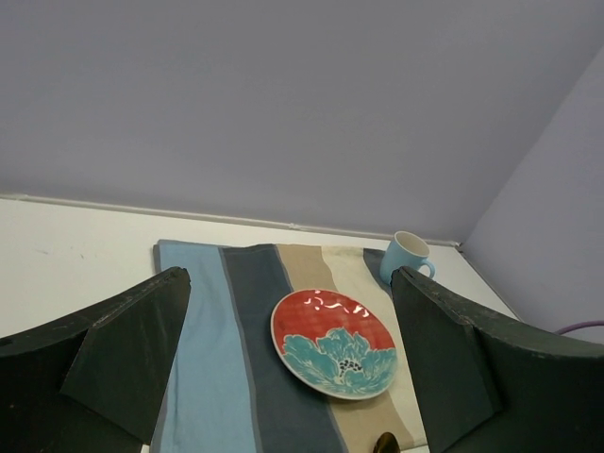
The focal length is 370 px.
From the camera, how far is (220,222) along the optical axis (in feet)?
2.607

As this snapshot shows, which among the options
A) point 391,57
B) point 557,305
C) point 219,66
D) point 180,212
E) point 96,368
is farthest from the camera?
point 557,305

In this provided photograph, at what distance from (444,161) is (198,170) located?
579mm

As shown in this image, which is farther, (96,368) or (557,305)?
(557,305)

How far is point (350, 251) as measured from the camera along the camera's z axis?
838 mm

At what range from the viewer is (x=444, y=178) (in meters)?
0.931

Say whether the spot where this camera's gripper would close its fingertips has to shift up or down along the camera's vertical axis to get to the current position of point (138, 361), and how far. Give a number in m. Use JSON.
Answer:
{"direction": "down", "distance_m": 0.021}

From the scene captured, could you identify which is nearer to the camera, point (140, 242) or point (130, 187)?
point (140, 242)

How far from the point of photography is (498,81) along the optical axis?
2.625ft

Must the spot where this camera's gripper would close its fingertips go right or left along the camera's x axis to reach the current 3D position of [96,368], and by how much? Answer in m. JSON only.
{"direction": "left", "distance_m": 0.042}

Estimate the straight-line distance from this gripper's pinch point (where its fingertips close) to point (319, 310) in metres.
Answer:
0.513

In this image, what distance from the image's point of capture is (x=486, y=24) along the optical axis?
2.344ft

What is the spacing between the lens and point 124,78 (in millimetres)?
605

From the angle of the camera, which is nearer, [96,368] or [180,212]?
[96,368]

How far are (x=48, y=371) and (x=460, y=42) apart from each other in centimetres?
84.6

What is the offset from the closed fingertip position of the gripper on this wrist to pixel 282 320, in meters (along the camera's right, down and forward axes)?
(-0.030, 0.126, 0.443)

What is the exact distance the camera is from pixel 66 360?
2.92 inches

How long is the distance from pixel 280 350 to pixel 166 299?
43.9 centimetres

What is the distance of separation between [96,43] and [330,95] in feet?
1.325

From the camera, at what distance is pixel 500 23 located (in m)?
0.721

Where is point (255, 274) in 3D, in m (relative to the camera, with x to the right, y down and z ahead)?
(-0.090, 0.077, 0.675)

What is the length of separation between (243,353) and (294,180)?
410 millimetres

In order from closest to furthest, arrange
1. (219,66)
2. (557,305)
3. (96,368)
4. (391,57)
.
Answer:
(96,368)
(219,66)
(391,57)
(557,305)

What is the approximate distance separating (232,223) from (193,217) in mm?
82

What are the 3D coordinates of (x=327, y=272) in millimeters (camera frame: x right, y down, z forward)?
(47, 82, 750)

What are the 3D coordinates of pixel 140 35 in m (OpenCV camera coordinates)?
(-0.259, -0.309, 0.574)

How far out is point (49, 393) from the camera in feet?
0.228
